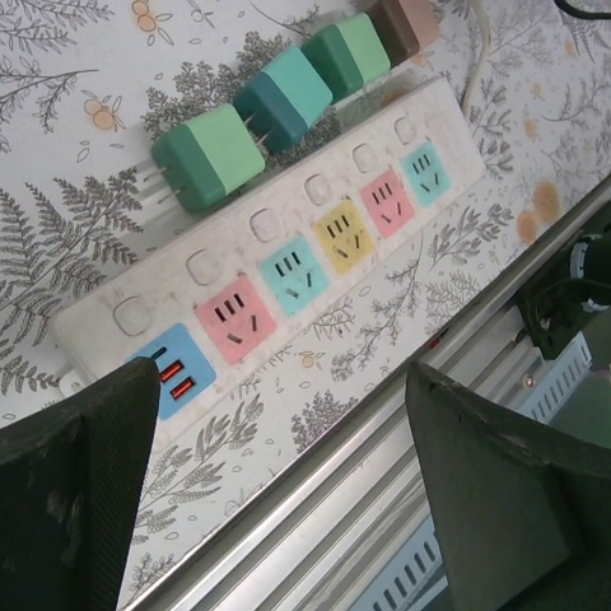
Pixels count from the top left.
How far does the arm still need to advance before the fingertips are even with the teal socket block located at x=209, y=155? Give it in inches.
About 5.4 in
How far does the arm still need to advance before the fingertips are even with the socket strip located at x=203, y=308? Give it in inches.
About 2.9 in
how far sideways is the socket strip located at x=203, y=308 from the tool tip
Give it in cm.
3.8 cm left
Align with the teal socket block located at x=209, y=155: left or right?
Left
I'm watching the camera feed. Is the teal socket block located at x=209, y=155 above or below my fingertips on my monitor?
Above
